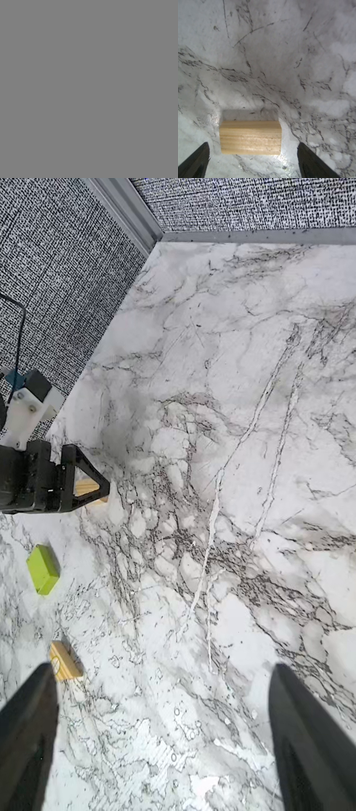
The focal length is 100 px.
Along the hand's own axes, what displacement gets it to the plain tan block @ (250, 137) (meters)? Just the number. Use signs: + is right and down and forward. (-0.001, -0.008, 0.006)
